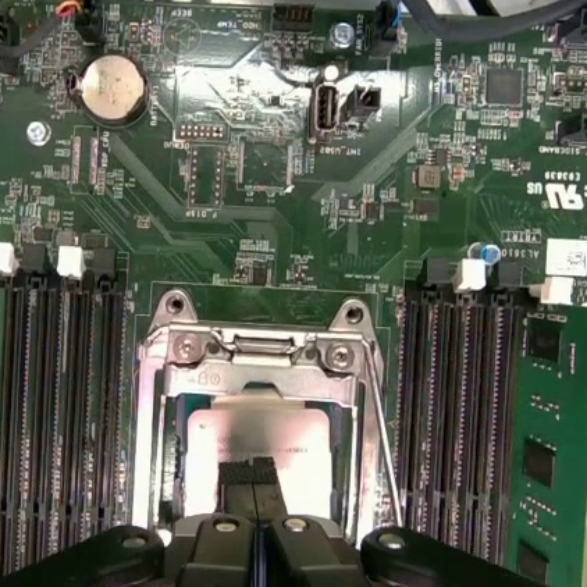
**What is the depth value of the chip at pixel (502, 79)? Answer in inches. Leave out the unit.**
6.8

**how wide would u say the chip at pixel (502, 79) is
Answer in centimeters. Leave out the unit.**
1.1

